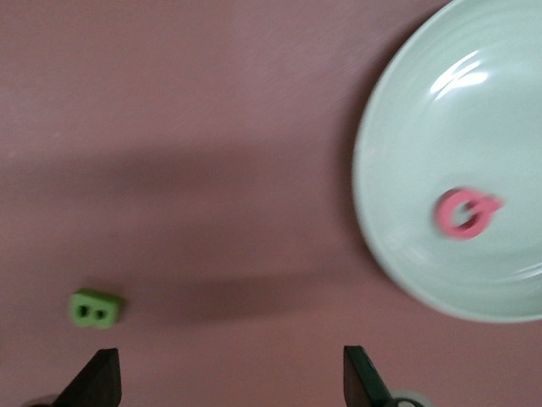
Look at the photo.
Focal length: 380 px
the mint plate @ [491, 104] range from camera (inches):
9.1
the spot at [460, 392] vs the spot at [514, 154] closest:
spot at [514, 154]
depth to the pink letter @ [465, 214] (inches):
9.6
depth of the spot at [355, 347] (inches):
5.5
